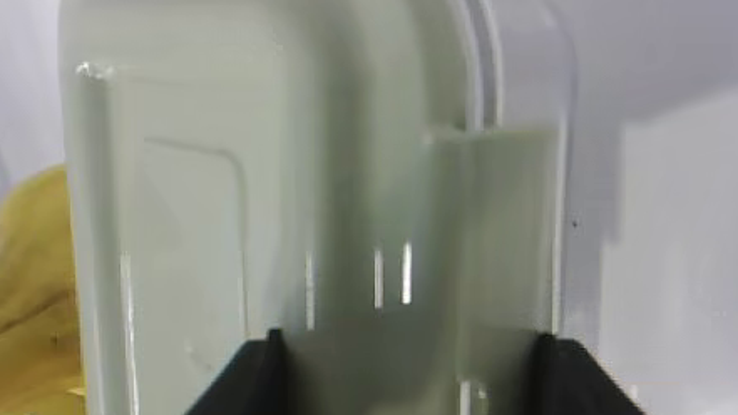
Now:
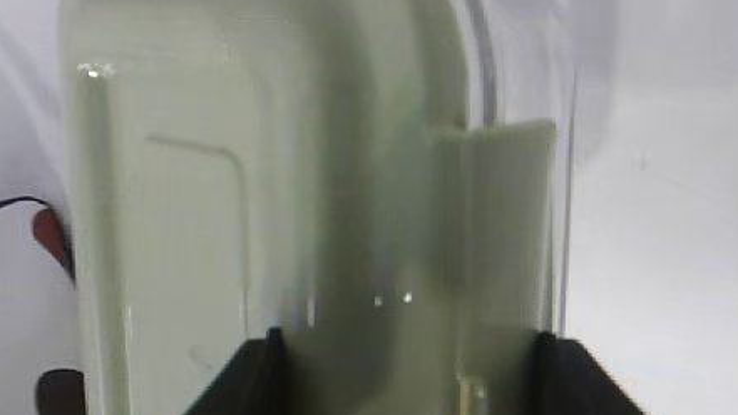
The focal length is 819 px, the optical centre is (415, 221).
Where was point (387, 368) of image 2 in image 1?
moved
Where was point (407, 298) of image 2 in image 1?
moved
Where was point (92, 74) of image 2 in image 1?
moved
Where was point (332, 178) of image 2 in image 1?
moved
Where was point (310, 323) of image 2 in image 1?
moved
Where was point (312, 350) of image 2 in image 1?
moved
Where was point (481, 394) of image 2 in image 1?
moved
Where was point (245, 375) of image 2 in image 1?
on the gripper
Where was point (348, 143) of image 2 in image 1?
moved
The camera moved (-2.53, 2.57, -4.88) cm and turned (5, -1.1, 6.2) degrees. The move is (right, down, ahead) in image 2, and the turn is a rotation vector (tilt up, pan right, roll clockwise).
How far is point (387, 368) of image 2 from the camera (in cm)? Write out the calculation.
In image 1: it moved, so can't triangulate
Depth by eye ≈ 9.8 cm
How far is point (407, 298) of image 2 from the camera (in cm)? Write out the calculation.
In image 1: it moved, so can't triangulate
Depth by eye ≈ 9.6 cm
